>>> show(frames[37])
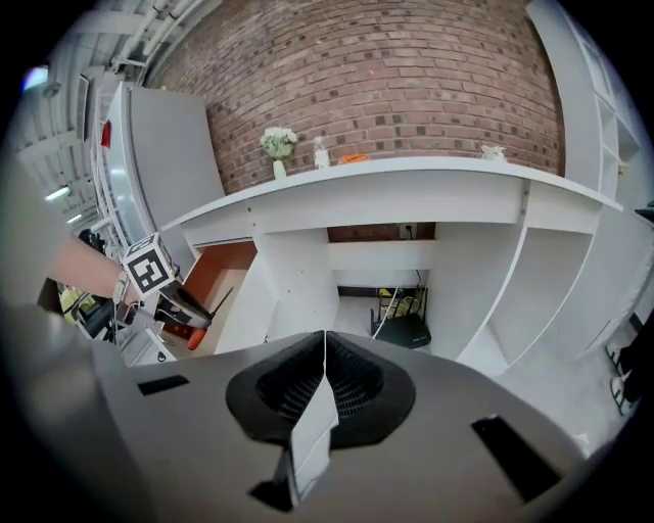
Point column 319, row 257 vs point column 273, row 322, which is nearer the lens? point column 273, row 322
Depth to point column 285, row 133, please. 57.4 cm
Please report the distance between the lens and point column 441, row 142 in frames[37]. 49.9 cm
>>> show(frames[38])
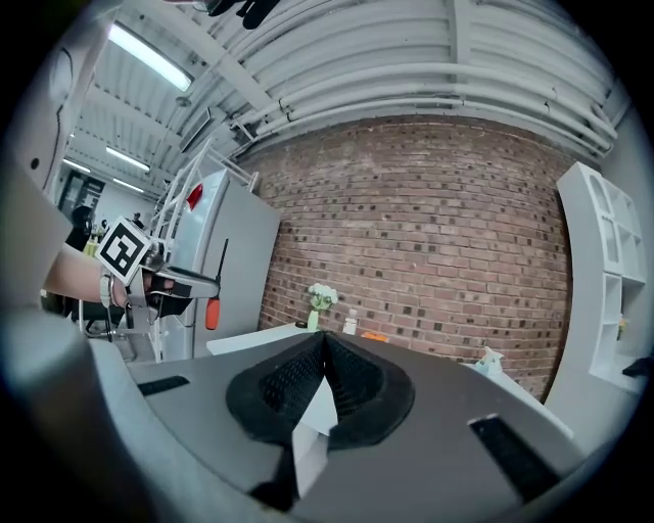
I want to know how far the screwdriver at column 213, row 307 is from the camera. 21.5 cm
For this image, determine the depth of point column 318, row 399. 32.3 cm
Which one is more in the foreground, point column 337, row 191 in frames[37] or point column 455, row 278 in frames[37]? point column 337, row 191 in frames[37]
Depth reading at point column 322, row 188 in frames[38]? 112.9 cm
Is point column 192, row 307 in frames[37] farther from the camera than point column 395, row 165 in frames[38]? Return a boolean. false
